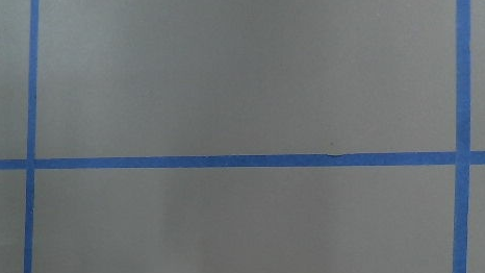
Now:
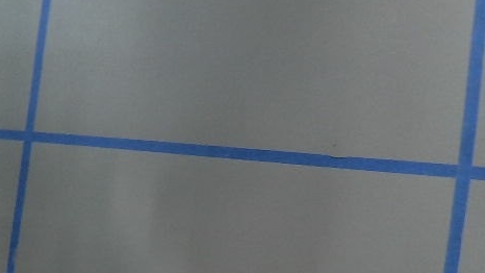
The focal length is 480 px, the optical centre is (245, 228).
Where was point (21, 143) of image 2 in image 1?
[24, 171]
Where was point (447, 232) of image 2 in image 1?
[452, 219]
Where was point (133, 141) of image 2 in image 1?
[134, 159]
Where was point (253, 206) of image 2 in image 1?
[258, 212]
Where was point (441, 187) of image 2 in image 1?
[442, 174]
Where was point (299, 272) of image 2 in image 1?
[309, 272]
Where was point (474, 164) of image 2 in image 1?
[472, 149]
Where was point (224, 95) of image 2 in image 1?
[218, 105]
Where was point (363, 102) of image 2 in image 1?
[356, 99]
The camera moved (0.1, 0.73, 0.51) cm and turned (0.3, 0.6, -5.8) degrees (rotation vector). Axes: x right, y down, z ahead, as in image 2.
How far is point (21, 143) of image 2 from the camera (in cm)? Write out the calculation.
Match in image 1: (24, 171)
Lens distortion: small
Without the rotation = (24, 171) rotated by (-0.3, -0.6, 5.8) degrees = (25, 151)
Parallax in y = 151 − 143 = 8 px, too small to triangulate
Estimated depth ≈ 47.4 cm
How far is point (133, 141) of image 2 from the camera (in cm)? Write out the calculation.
Match in image 1: (134, 159)
Lens distortion: small
Without the rotation = (134, 159) rotated by (-0.3, -0.6, 5.8) degrees = (136, 150)
Parallax in y = 150 − 141 = 9 px, too small to triangulate
Estimated depth ≈ 43.9 cm
